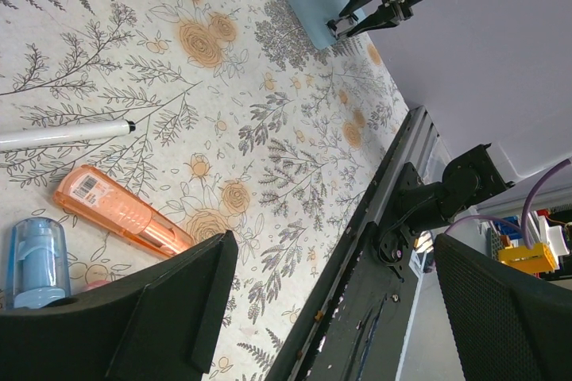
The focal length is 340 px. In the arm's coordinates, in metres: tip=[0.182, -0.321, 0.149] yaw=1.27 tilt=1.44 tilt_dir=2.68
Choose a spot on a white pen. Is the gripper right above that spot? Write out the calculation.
White pen: pixel (23, 139)
Spot straight below the gripper: (177, 284)
Gap right in the image ≈ -0.103 m
Gap up in the image ≈ 0.056 m
Image right, in the arm's axes = (cos(yaw), sin(yaw)) = (cos(1.27), sin(1.27)) = (0.296, 0.955)
Image up, in the arm's axes = (-sin(yaw), cos(yaw)) = (-0.955, 0.296)
Move = gap right × image right + gap up × image up = -0.103 × (0.296, 0.955) + 0.056 × (-0.955, 0.296) = (-0.084, -0.082) m
Target = tip + move = (0.182, -0.321) + (-0.084, -0.082) = (0.098, -0.403) m
Length of the move = √((-0.084)² + (-0.082)²) = 0.117 m
Lined up (within 0.02 m)? 0.117 ≥ 0.02, so no
